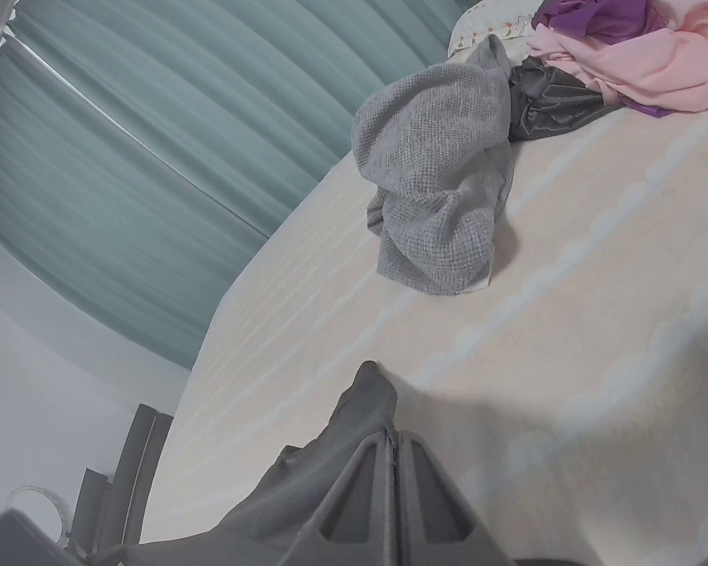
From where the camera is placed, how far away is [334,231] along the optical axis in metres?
0.51

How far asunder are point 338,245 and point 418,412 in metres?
0.33

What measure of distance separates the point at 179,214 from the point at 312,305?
4.588 ft

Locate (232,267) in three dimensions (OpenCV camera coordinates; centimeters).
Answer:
(-72.4, -9.5, 159.1)

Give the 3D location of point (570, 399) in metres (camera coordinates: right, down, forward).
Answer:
(0.100, 0.054, 0.098)

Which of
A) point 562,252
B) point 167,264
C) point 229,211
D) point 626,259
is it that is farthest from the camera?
point 167,264

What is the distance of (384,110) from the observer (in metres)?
0.23

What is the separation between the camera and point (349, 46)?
977mm

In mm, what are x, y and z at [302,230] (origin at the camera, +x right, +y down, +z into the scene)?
(-141, -143, 746)

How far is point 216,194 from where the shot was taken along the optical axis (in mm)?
1318

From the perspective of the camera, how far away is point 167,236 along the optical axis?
1.46 metres

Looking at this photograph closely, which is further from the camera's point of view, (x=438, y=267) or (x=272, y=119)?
(x=272, y=119)

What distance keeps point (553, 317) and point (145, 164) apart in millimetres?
1732

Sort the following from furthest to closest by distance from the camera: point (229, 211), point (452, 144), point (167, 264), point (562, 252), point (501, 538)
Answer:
point (167, 264)
point (229, 211)
point (452, 144)
point (562, 252)
point (501, 538)

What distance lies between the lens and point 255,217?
139.8cm

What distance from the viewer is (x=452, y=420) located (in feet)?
0.46

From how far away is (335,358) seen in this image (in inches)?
10.62

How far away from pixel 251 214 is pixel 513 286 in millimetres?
1430

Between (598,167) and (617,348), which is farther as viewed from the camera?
(598,167)

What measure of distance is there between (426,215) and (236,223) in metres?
1.44

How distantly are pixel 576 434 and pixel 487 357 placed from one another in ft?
0.22

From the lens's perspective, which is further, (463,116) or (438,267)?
(463,116)

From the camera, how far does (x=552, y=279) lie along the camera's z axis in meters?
0.14
